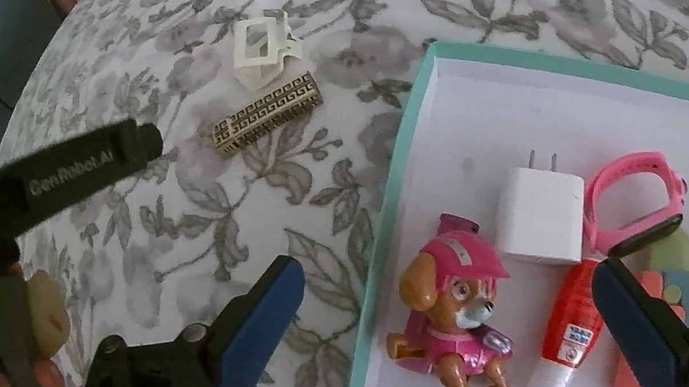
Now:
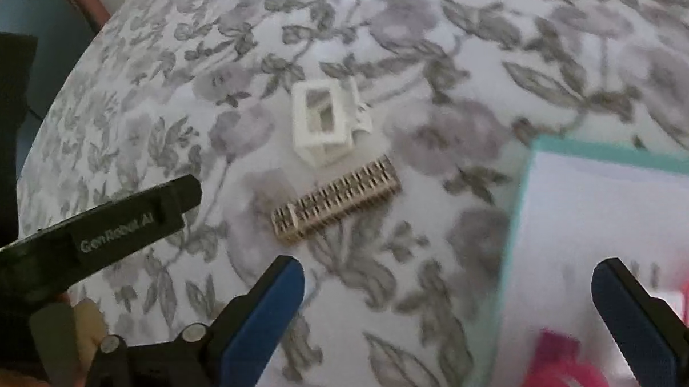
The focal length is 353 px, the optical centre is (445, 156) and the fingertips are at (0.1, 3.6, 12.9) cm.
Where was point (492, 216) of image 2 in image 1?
[398, 117]
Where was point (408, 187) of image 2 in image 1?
[328, 99]
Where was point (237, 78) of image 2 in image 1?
[193, 30]
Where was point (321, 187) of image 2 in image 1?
[254, 101]
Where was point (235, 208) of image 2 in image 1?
[185, 134]
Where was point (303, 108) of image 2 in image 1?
[243, 41]
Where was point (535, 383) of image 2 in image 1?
[421, 250]
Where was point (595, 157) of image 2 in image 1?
[489, 60]
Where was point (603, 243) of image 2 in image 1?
[501, 138]
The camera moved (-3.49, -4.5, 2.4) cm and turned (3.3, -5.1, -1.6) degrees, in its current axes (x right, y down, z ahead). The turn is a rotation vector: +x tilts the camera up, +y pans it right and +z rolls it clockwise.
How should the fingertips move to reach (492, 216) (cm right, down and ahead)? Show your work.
In image 1: (398, 117)
Lens distortion: small
With the camera's turn undone = (398, 117) rotated by (-3.3, 5.1, 1.6) degrees = (431, 137)
Disparity in y = 137 − 216 = -79 px
Pixels from centre = 137 − 156 = -19 px
Depth = (focal length × move down − pixels from centre × move ahead) ÷ disparity = (353 × (-4.5) − (-19) × 2.4) ÷ (-79) = (-1588.5 − (-45.6)) ÷ (-79) = -1542.9 ÷ (-79) = 19.5 cm
Right of the camera = (x − centre x) × depth ÷ focal length = (492 − 445) × 19.5 ÷ 353 = 2.6 cm
Down from the camera = (y − centre y) × depth ÷ focal length = (216 − 156) × 19.5 ÷ 353 = 3.3 cm
From the fingertips = (right, down, depth) − fingertips = (2.6, 3.3, 19.5) − (0.1, 3.6, 12.9) = (2.5, -0.3, 6.6) cm
If I closed now, would that point be between the fingertips? no
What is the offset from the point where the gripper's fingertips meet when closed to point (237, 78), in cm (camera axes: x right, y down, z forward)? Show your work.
In image 1: (193, 30)
Lens distortion: too large to triangulate
Depth by eye ≈ 26.5 cm
Right of the camera ≈ -18.2 cm
Down from the camera ≈ -6.9 cm
From the fingertips = (right, down, depth) − fingertips = (-18.2, -6.9, 26.5) − (0.1, 3.6, 12.9) = (-18.3, -10.5, 13.6) cm
If I closed now, would that point be between the fingertips? no
